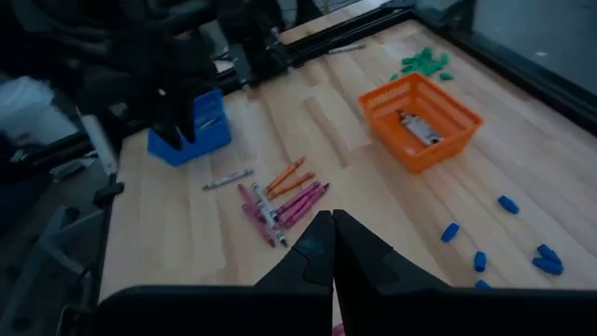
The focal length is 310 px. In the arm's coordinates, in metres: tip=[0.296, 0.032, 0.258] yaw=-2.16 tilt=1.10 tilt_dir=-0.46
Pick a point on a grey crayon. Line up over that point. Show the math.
Grey crayon: pixel (247, 172)
Going straight down, the gripper lands: below the picture
Error right in the picture ≈ -0.173 m
Error up in the picture ≈ 0.282 m
Picture right, in the arm's axes = (cos(yaw), sin(yaw)) = (cos(-2.16), sin(-2.16)) = (-0.556, -0.831)
Picture up, in the arm's axes = (-sin(yaw), cos(yaw)) = (0.831, -0.556)
Move = error right × picture right + error up × picture up = -0.173 × (-0.556, -0.831) + 0.282 × (0.831, -0.556) = (0.331, -0.013) m
New position = tip + move = (0.296, 0.032) + (0.331, -0.013) = (0.627, 0.019) m
Distance to move = √(0.331² + (-0.013)²) = 0.331 m
Lined up already (within 0.02 m)? 0.331 ≥ 0.02, so no
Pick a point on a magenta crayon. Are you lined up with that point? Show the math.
Magenta crayon: pixel (313, 186)
Going straight down, the gripper lands: below the picture
Error right in the picture ≈ -0.059 m
Error up in the picture ≈ 0.229 m
Picture right, in the arm's axes = (cos(yaw), sin(yaw)) = (cos(-2.16), sin(-2.16)) = (-0.556, -0.831)
Picture up, in the arm's axes = (-sin(yaw), cos(yaw)) = (0.831, -0.556)
Move = error right × picture right + error up × picture up = -0.059 × (-0.556, -0.831) + 0.229 × (0.831, -0.556) = (0.223, -0.078) m
New position = tip + move = (0.296, 0.032) + (0.223, -0.078) = (0.519, -0.046) m
Distance to move = √(0.223² + (-0.078)²) = 0.236 m
Lined up (within 0.02 m)? 0.236 ≥ 0.02, so no
